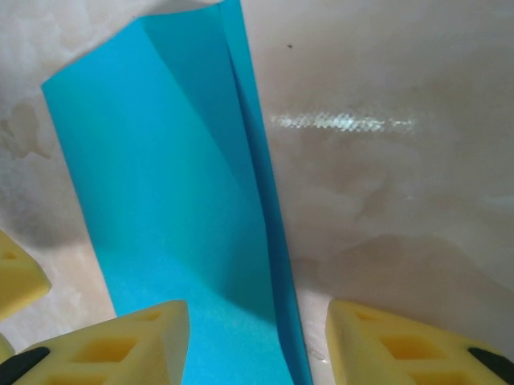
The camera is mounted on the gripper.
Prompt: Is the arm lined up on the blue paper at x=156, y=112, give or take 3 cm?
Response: No.

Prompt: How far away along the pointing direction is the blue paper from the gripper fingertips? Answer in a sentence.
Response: It's 4.1 cm.

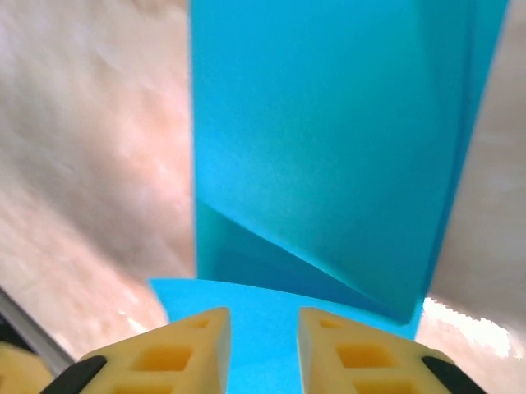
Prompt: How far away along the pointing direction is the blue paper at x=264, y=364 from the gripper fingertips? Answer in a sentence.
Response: It's 3.1 cm.

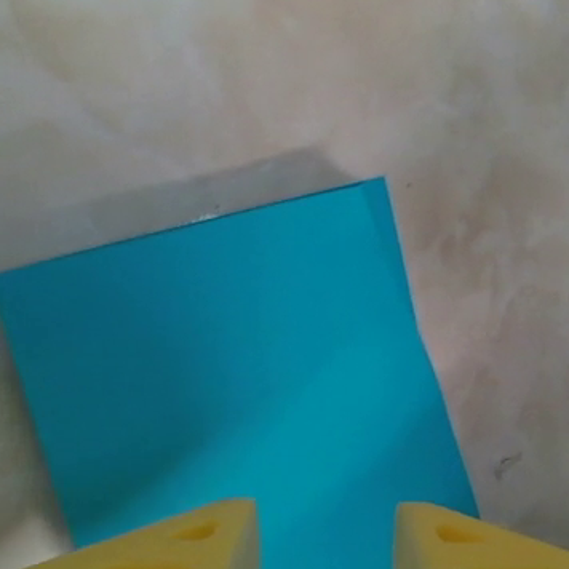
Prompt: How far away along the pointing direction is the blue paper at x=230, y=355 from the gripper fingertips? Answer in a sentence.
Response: It's 3.6 cm.

